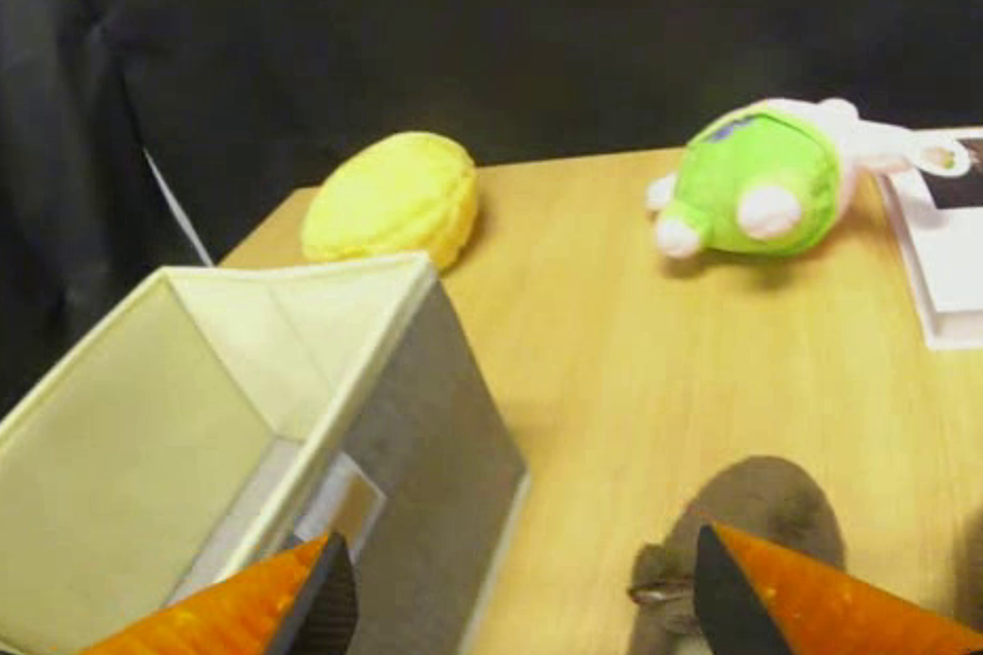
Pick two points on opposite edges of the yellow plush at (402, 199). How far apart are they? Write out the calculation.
Physical size ≈ 14.3 cm
Endpoints: (315, 194), (480, 204)
Size in pixels = √((480 − 315)² + (204 − 194)²) = 165 px
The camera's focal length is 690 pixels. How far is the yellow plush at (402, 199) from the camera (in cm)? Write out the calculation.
Depth = focal length × physical size ÷ size in pixels = 690 × 14.3 ÷ 165 = 59.8 cm
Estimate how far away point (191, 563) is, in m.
0.35
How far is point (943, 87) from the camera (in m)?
0.63
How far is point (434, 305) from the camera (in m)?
0.28
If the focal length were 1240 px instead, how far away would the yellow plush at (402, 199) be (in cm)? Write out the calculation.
Depth = focal length × physical size ÷ size in pixels = 1240 × 14.3 ÷ 165 = 107.5 cm
